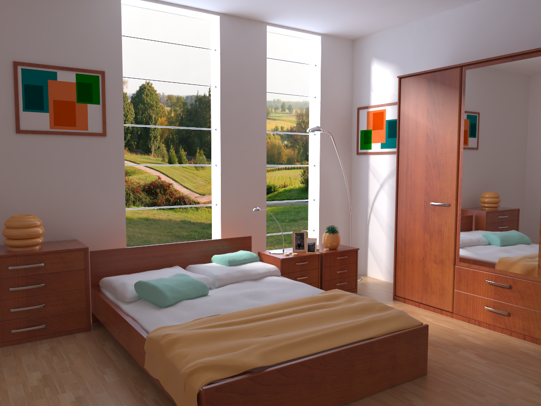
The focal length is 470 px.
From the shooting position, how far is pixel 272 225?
688 centimetres

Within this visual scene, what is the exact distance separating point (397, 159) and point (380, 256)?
1266mm

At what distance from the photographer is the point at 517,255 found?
3279mm

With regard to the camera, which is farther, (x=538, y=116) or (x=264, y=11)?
(x=264, y=11)

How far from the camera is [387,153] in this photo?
15.8ft

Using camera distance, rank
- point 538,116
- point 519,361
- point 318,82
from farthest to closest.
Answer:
point 318,82 → point 538,116 → point 519,361

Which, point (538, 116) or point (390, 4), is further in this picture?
point (390, 4)

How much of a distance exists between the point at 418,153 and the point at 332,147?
1.31 meters

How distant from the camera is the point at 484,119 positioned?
344 centimetres

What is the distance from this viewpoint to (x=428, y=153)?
3.87m

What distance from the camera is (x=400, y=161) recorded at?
162 inches

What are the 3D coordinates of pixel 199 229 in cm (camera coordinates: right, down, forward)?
(-98, 36, 652)

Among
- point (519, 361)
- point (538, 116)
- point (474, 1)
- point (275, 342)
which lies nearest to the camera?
point (275, 342)

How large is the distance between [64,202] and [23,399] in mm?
1626

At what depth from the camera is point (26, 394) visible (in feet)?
8.15

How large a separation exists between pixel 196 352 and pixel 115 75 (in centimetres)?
252

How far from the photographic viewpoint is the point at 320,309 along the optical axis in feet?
9.43

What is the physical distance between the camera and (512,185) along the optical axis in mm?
3286

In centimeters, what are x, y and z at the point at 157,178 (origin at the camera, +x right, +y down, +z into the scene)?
(-150, -32, 620)

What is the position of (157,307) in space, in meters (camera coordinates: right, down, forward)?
(-0.72, 0.67, 2.98)

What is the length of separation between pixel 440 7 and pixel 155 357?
3.67 meters

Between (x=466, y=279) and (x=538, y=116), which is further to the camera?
(x=466, y=279)

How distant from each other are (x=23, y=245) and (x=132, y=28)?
3668mm
